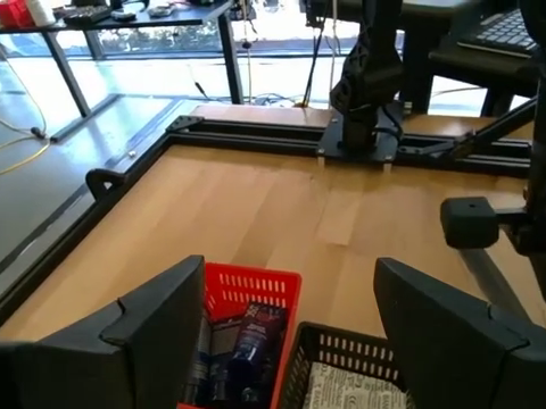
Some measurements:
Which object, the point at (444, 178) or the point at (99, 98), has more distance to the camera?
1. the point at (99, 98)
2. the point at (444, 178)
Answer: 1. the point at (99, 98)
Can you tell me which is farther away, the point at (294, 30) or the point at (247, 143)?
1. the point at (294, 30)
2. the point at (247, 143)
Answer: 1. the point at (294, 30)
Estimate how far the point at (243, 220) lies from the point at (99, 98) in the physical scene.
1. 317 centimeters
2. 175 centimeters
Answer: 1. 317 centimeters
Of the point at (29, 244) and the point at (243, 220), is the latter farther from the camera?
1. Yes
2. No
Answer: 2. No
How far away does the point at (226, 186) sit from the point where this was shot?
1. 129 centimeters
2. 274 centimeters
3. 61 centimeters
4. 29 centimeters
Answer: 3. 61 centimeters
